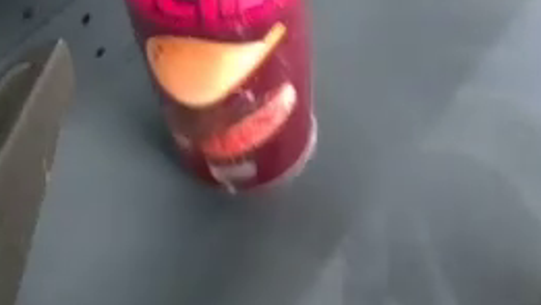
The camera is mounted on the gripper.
**Question:** Does the spot at [459, 63] appear closer to the camera than the spot at [251, 88] in this picture? Return a boolean.
**Answer:** false

**Question:** Farther one, the spot at [83, 289] or the spot at [69, 28]?
**Answer:** the spot at [69, 28]

**Question:** What distance is there between the spot at [216, 295] and the spot at [459, 63]? A rough figure will do.
**Answer:** about 16 centimeters

**Question:** Depth reading at the spot at [293, 23]? A rough figure will do.
**Answer:** about 23 centimeters

**Question:** distance from camera to the spot at [216, 295]? A rough figure will do.
**Answer:** about 28 centimeters

**Question:** Quick sanity check: the spot at [187, 111] more than 50 centimeters out from the camera? Return a boolean.
**Answer:** false

**Question:** The spot at [293, 23] to the spot at [187, 111], how far? A rough figure will do.
**Answer:** about 5 centimeters

**Question:** How much distance lies between the spot at [83, 289] and the spot at [69, 28], point to point? A rough figure will do.
**Answer:** about 13 centimeters

